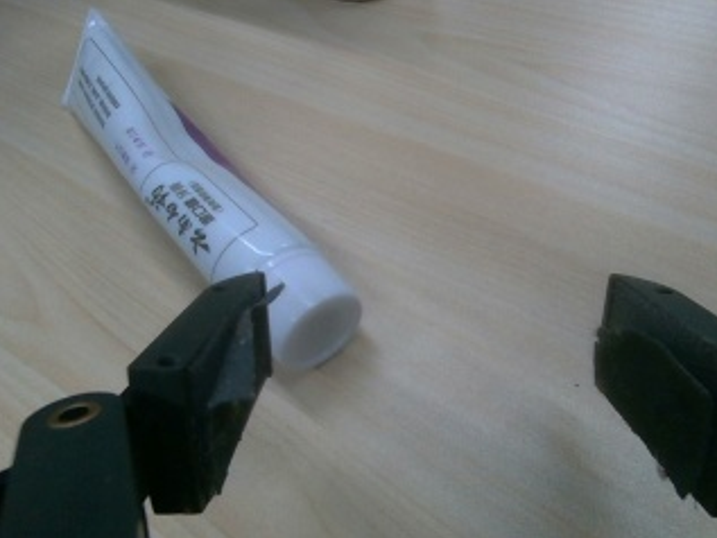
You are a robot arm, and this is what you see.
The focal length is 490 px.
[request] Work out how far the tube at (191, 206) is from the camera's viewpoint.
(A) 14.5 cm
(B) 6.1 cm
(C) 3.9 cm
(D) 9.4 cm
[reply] (A)
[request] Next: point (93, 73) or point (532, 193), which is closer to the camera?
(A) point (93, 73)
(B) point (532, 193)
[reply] (B)
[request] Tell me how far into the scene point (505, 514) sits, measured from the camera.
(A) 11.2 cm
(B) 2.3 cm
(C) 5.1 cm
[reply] (A)
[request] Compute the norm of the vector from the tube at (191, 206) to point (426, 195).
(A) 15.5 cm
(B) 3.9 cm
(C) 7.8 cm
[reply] (C)
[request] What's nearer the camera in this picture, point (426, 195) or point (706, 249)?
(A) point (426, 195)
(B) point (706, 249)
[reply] (B)
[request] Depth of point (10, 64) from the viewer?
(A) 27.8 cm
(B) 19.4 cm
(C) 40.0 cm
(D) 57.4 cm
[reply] (A)
